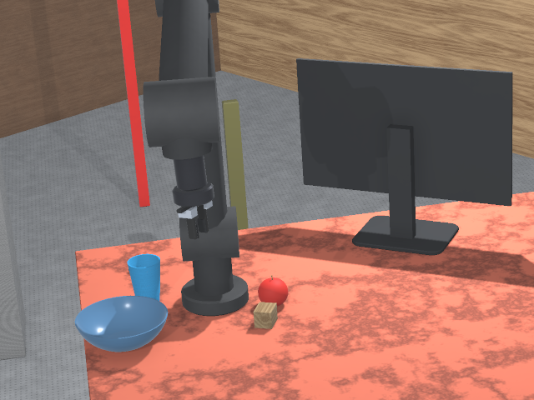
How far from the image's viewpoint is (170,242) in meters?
3.170

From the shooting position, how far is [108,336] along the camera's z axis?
2.741 metres

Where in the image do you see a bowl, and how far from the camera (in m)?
[122, 322], 2.774 m

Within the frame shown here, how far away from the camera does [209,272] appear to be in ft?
9.167

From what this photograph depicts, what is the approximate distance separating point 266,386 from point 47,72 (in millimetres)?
4323

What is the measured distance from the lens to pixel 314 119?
309.3 cm

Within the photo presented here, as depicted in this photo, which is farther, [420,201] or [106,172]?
[106,172]

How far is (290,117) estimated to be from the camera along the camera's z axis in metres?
6.502

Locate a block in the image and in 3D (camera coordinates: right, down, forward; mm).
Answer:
[265,315], at (-3, 238, 2723)

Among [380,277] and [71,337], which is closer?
[380,277]

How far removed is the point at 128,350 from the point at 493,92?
3.168 ft

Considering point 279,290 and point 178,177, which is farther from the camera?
point 279,290

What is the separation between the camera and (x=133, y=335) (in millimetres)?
2737

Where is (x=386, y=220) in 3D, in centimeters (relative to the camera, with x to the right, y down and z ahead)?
(28.8, 4.9, 318.5)

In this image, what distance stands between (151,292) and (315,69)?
2.120 ft

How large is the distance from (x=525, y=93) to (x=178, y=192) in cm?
371.8

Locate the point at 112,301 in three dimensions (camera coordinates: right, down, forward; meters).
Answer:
(-0.325, 0.213, 2.783)

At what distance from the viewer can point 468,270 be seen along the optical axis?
9.600 ft

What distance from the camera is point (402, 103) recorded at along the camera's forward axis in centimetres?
298.4
